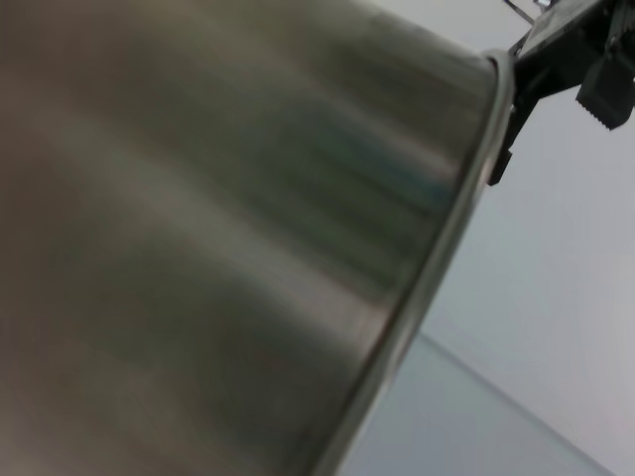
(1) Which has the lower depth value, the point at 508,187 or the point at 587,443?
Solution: The point at 508,187.
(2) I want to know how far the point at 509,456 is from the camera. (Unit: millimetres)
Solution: Approximately 781 millimetres.
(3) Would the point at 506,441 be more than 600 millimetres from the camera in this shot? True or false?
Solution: True.
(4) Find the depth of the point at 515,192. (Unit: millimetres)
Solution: Approximately 753 millimetres.
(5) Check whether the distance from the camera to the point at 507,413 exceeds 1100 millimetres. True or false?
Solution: False.
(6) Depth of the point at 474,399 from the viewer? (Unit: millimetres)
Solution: Approximately 825 millimetres.
